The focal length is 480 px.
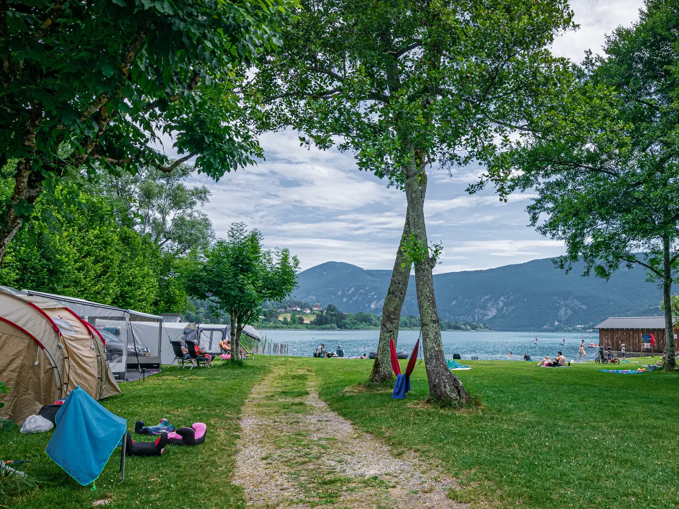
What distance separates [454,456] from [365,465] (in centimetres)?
136

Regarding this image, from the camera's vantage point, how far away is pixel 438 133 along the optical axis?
1212 cm

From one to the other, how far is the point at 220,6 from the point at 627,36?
21289 millimetres

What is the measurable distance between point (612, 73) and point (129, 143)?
63.7ft

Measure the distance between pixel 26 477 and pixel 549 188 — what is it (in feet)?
68.8

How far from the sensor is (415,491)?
602 cm

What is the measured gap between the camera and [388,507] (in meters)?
5.54

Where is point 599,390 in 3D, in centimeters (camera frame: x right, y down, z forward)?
(818, 427, 1448)

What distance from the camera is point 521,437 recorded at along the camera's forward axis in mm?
8324

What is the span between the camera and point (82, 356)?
12.0 metres

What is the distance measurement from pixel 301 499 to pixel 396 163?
8.24m

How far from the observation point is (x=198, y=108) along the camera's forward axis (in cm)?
752

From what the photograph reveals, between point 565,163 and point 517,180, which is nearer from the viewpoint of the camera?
point 517,180

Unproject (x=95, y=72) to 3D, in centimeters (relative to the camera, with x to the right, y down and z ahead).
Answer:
(-214, -162, 452)

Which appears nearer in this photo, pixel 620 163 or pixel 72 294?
pixel 620 163

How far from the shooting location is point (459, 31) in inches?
443

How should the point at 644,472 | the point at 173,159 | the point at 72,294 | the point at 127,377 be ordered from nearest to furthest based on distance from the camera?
1. the point at 644,472
2. the point at 127,377
3. the point at 72,294
4. the point at 173,159

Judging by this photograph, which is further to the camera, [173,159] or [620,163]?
[173,159]

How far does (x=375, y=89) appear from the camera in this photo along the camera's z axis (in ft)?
46.6

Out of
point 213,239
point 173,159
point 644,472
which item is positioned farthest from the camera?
point 213,239

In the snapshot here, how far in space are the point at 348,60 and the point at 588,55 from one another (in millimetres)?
13147

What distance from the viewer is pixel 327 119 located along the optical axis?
1358 cm

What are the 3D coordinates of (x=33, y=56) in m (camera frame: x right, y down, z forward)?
(-2.63, -1.73, 4.48)
